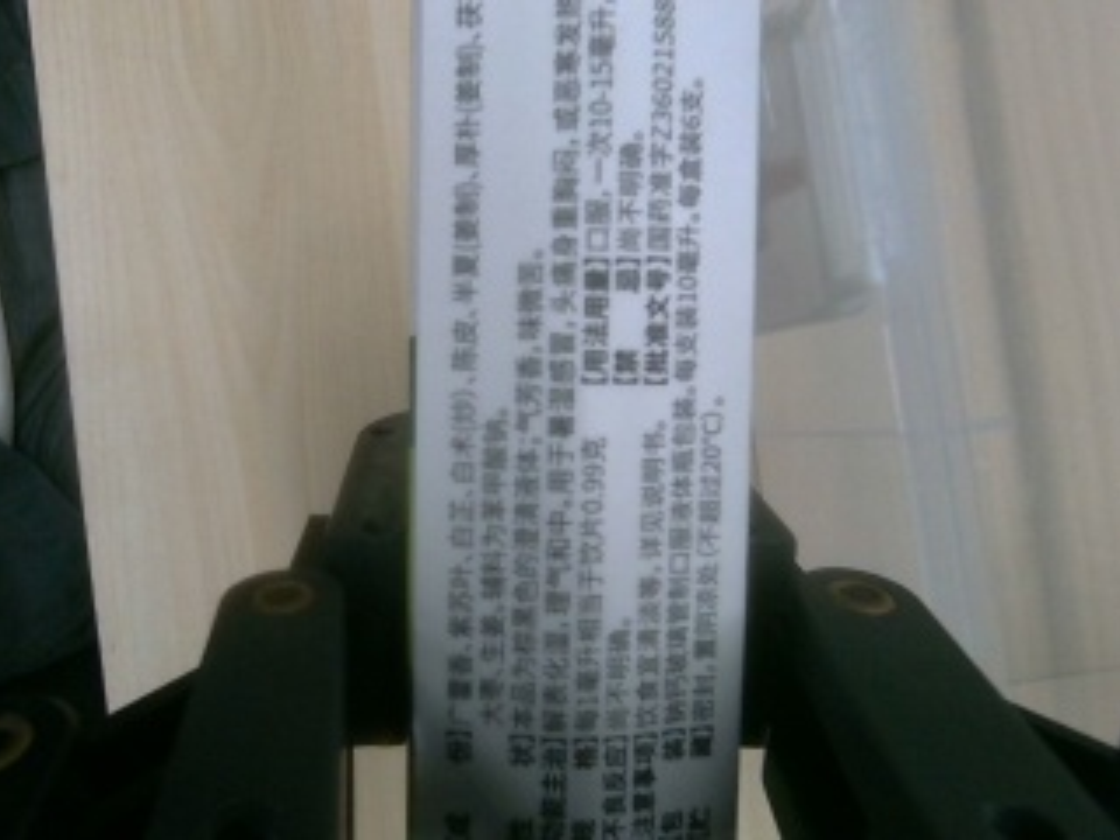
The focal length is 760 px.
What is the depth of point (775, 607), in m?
0.08
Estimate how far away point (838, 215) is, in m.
0.25
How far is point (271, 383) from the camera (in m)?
0.25
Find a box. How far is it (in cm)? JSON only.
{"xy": [586, 351], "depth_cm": 6.7}
